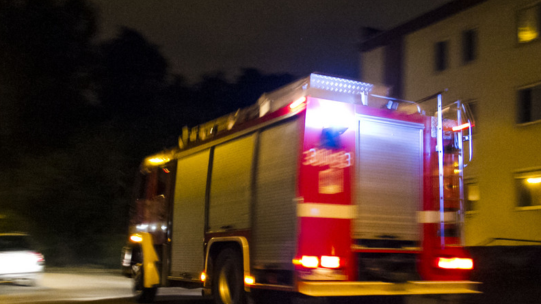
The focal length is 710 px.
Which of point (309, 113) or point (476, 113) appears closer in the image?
point (309, 113)

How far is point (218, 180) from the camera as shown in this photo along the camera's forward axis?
11769 millimetres

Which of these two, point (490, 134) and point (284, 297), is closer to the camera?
point (284, 297)

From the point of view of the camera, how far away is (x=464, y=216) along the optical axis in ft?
33.4

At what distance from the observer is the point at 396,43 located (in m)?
26.4

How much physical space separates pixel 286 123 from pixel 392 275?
99.5 inches

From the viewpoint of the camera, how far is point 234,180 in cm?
1120

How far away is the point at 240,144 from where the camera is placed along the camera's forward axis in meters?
11.2

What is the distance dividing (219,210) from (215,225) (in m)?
0.28

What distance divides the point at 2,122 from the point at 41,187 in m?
7.33

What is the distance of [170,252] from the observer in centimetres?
1349

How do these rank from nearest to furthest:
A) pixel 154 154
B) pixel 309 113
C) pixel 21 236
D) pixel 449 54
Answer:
1. pixel 309 113
2. pixel 154 154
3. pixel 21 236
4. pixel 449 54

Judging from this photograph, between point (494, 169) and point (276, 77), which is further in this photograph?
point (276, 77)

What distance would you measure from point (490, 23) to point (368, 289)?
50.6ft

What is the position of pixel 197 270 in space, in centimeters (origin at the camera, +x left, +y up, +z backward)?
(124, -203, -1223)

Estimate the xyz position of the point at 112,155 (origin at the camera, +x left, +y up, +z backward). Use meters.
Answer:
(6.96, -0.16, -32.15)

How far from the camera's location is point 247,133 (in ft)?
35.8

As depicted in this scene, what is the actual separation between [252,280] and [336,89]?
2948 mm

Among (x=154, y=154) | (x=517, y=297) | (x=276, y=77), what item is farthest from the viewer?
(x=276, y=77)

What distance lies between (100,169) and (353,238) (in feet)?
79.4

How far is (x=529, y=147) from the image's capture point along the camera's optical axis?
810 inches

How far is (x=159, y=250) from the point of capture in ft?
46.1

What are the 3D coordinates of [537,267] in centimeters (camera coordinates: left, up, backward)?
(-446, -193, -1163)
